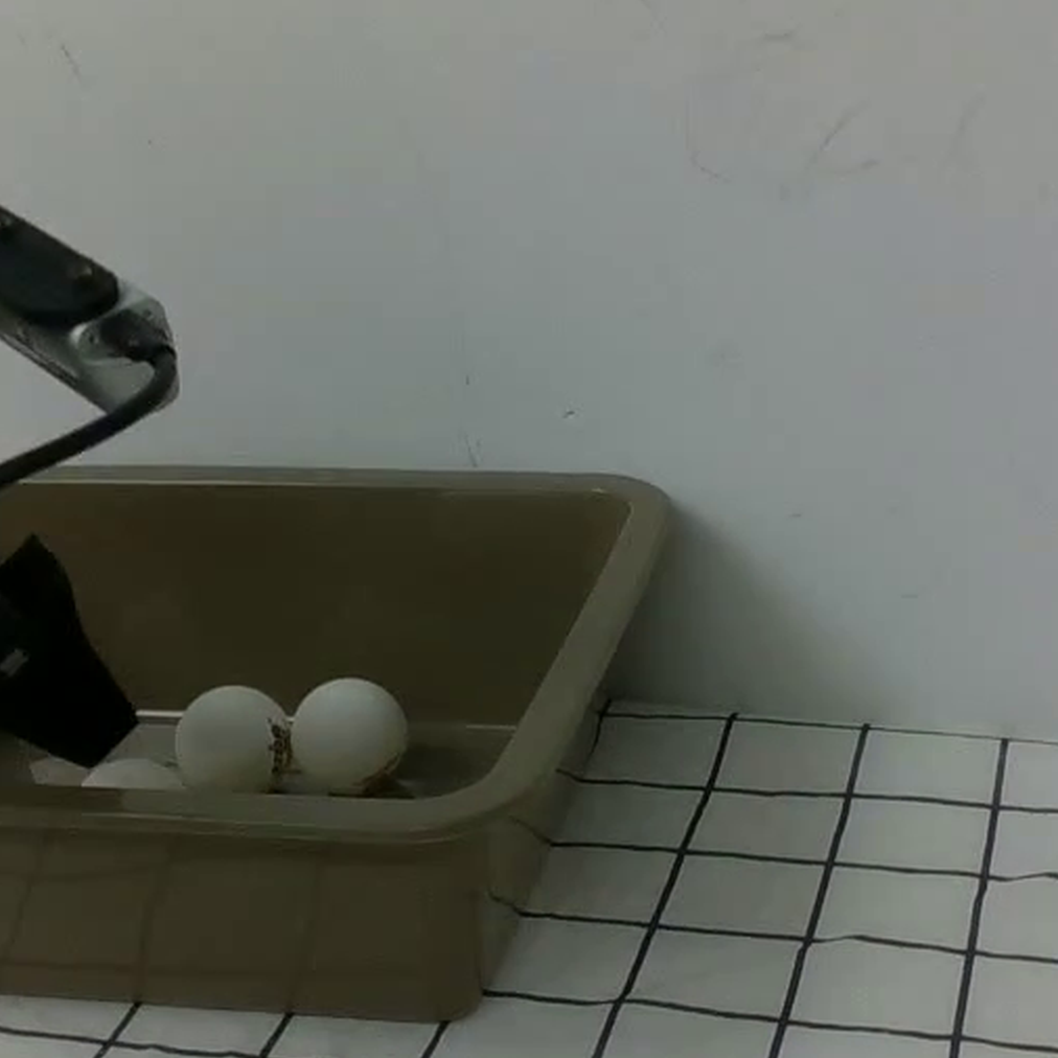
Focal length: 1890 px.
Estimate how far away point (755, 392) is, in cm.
62.4
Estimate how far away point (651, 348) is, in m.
0.629
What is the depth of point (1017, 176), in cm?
56.0
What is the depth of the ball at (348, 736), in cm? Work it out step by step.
Real size: about 3.9 cm
Edges: (289, 736), (406, 736)
Apparent size = 406 - 289 = 117 px
Distance from the camera = focal length * real size / apparent size = 1890 * 3.9 / 117 = 63.0 cm
